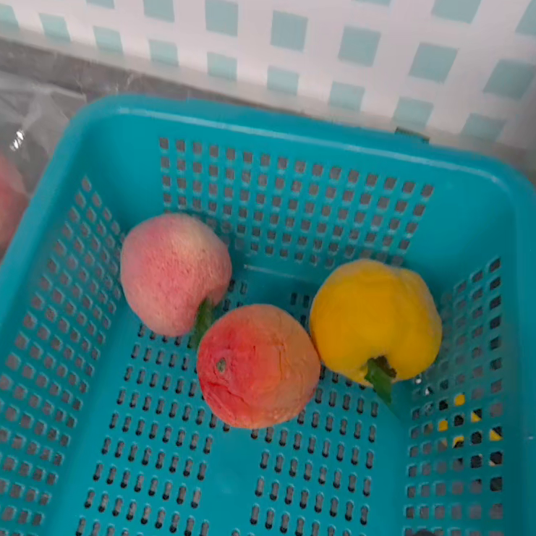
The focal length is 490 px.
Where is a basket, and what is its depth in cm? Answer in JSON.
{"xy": [14, 334], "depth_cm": 24.4}
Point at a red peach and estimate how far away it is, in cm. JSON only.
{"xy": [257, 364], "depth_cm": 26.2}
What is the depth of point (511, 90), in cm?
40.5
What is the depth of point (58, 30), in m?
0.505
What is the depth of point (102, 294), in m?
0.321
